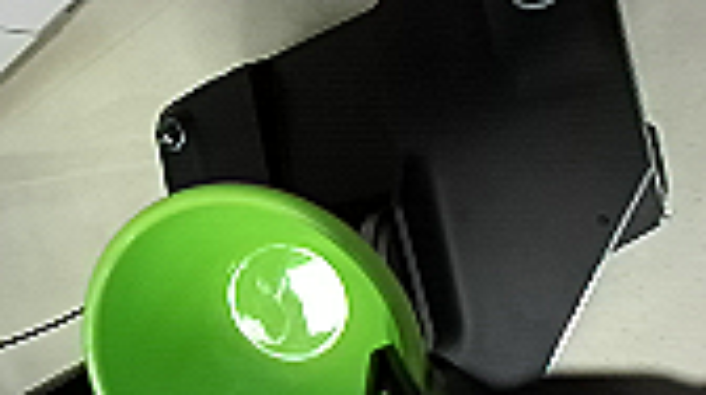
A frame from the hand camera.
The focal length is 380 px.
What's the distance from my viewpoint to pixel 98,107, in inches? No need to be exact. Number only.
45
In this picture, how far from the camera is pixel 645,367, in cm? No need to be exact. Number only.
62
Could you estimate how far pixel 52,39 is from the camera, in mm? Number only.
1168
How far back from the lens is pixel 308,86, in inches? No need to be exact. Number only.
21
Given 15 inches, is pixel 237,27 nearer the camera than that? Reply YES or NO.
NO
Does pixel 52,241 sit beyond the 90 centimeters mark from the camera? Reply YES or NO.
YES
